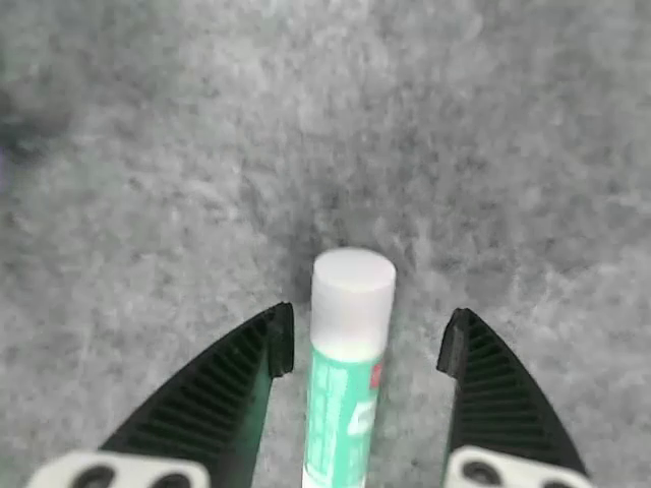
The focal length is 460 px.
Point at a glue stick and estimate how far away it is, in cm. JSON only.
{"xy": [353, 280], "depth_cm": 10.8}
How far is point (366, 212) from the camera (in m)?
0.119
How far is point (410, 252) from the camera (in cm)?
12.3
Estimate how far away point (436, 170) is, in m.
0.115
